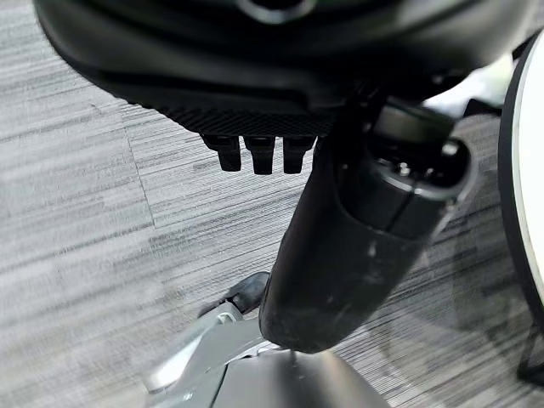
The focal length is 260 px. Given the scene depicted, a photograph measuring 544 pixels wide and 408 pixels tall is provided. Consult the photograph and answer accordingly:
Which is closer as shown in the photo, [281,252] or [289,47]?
[289,47]

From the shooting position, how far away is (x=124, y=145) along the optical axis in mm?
612

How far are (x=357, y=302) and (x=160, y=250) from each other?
23.72 inches

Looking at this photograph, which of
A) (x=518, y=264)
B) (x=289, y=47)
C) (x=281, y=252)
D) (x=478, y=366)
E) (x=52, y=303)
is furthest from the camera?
(x=478, y=366)

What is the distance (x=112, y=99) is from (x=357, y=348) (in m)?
0.838

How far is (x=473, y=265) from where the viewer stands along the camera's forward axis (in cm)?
68.3

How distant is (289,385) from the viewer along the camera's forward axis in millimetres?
109

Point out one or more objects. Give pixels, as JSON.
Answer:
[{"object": "grey floor", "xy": [77, 213]}]

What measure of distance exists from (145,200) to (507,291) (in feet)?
3.118

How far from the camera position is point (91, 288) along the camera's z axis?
55.9cm

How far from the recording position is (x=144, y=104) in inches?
2.38

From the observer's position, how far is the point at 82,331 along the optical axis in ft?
1.782

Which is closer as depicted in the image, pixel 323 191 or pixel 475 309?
pixel 323 191

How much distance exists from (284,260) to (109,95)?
0.755 metres

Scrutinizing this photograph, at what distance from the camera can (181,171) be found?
2.036ft

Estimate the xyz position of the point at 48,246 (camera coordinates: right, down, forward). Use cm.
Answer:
(-51.7, 6.9, 56.1)

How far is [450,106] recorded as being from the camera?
0.062 meters

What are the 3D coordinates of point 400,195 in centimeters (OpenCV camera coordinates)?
(2.3, -0.4, 5.2)
